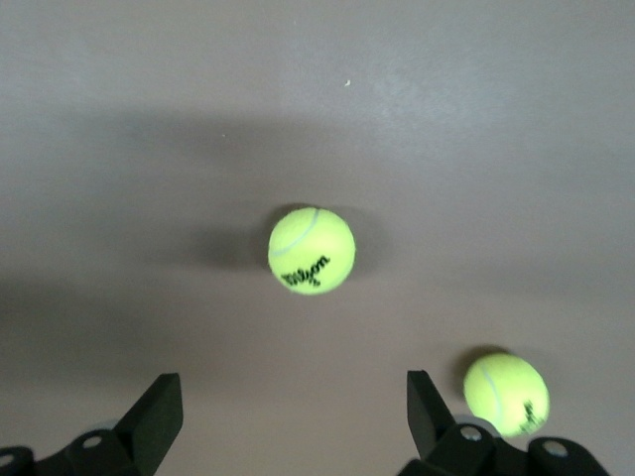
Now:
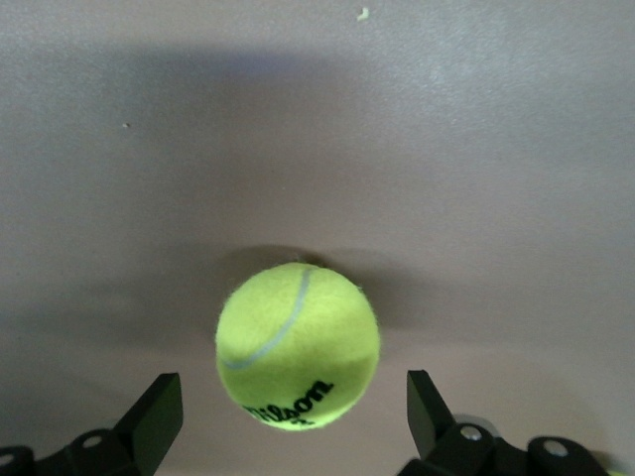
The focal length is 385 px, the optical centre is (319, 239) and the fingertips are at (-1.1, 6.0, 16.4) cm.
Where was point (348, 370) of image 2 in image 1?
[338, 255]
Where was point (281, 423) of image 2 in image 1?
[301, 285]
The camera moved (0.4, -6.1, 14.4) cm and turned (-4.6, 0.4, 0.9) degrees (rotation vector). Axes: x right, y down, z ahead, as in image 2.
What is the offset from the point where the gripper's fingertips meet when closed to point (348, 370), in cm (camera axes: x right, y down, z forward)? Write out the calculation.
In image 1: (338, 255)
Lens distortion: small
Corrected for the turn = (338, 255) rotated by (4.6, -0.4, -0.9) degrees = (335, 224)
Parallax in y = 224 - 370 = -146 px
Pixels from centre = 224 - 239 = -15 px
Depth = (focal length * move down - pixels from centre * move ahead) / parallax = (385 * (-6.1) - (-15) * 14.4) / (-146) = (-2348.5 - (-216)) / (-146) = -2132.5 / (-146) = 14.6 cm
Right of the camera = (x - centre x) * depth / focal length = (348 - 319) * 14.6 / 385 = 1.1 cm
Down from the camera = (y - centre y) * depth / focal length = (370 - 239) * 14.6 / 385 = 5.0 cm
From the fingertips = (right, down, depth) - fingertips = (1.1, 5.0, 14.6) - (-1.1, 6.0, 16.4) = (2.2, -1.0, -1.8) cm
Between the fingers? maybe
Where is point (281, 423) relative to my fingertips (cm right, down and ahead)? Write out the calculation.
In image 1: (301, 285)
Lens distortion: small
Corrected for the turn = (301, 285) rotated by (4.6, -0.4, -0.9) degrees = (299, 254)
Parallax in y = 254 - 423 = -169 px
Pixels from centre = 254 - 239 = 15 px
Depth = (focal length * move down - pixels from centre * move ahead) / parallax = (385 * (-6.1) - 15 * 14.4) / (-169) = (-2348.5 - 216) / (-169) = -2564.5 / (-169) = 15.2 cm
Right of the camera = (x - centre x) * depth / focal length = (281 - 319) * 15.2 / 385 = -1.5 cm
Down from the camera = (y - centre y) * depth / focal length = (423 - 239) * 15.2 / 385 = 7.3 cm
From the fingertips = (right, down, depth) - fingertips = (-1.5, 7.3, 15.2) - (-1.1, 6.0, 16.4) = (-0.4, 1.3, -1.2) cm
Between the fingers? maybe
